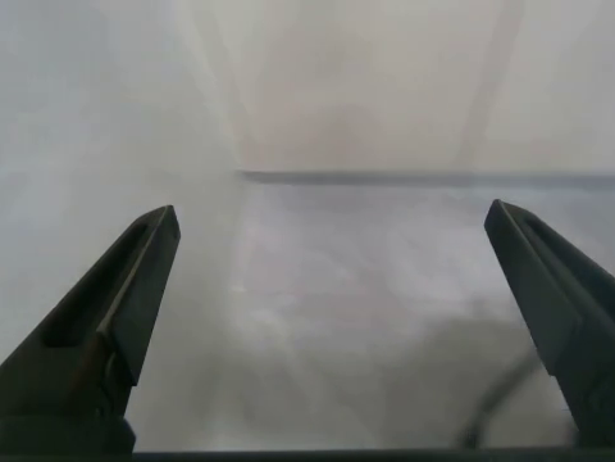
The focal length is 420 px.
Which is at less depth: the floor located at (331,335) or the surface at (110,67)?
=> The surface at (110,67).
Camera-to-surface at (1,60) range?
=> 31.2 cm.
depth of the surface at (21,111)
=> 33.2 cm.
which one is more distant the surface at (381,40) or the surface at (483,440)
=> The surface at (483,440).
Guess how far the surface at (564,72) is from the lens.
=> 60.7 cm.
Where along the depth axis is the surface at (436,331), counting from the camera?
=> 77.8 cm.
